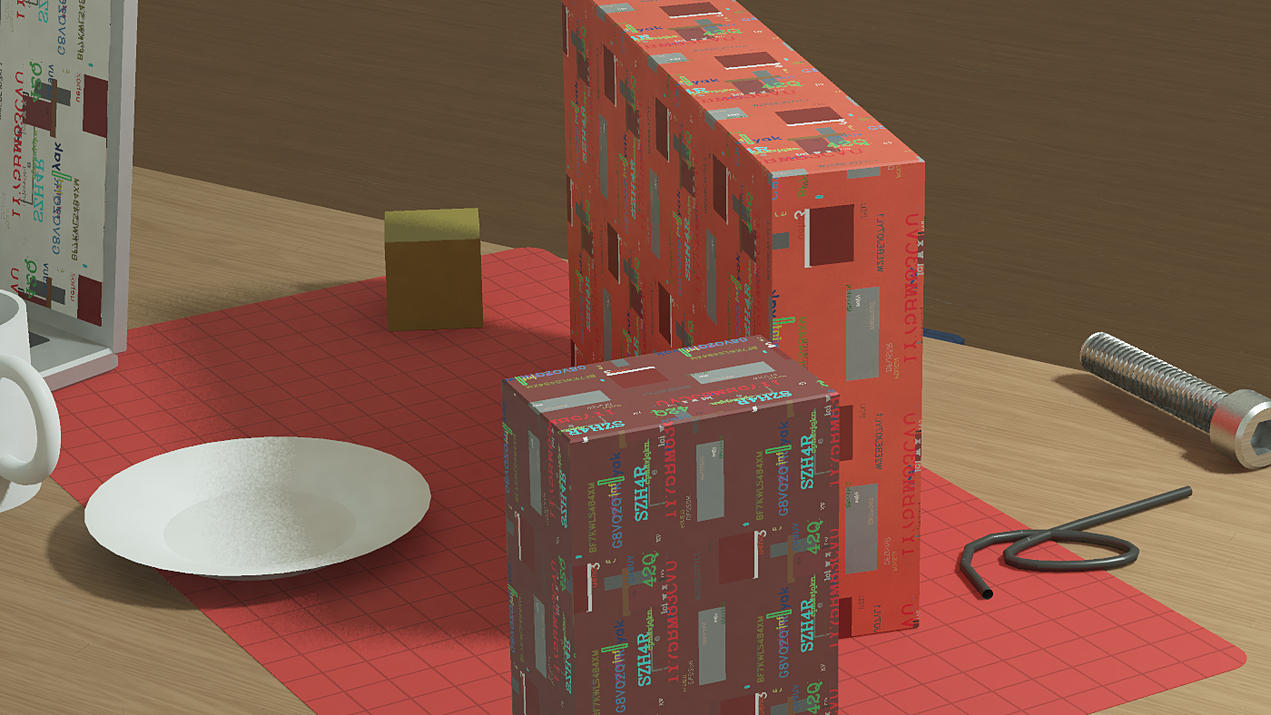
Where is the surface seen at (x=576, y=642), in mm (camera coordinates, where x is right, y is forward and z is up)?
(-19, 1118, -91)

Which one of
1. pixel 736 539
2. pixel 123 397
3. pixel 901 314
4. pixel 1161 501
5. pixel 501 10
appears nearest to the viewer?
pixel 736 539

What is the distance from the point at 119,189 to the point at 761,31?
1.093 feet

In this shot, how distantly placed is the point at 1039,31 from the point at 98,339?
10.230 ft

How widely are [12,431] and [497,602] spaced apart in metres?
0.24

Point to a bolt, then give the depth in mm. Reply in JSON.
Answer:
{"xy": [1187, 398], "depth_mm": 1529}

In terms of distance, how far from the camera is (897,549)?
4.426ft

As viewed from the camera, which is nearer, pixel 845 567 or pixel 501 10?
pixel 845 567

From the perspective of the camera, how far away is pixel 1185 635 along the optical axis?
1354mm

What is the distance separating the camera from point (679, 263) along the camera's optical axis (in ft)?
4.65

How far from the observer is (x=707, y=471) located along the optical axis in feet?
3.66

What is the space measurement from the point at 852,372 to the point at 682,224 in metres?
0.12

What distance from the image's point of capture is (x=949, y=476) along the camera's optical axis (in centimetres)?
150.4

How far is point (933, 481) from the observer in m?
1.50

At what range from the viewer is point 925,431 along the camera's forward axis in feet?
5.09

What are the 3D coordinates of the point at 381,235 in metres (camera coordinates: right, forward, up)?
(-0.132, 1.811, 0.063)

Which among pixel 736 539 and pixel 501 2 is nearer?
pixel 736 539

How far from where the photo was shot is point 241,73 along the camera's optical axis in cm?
450.9
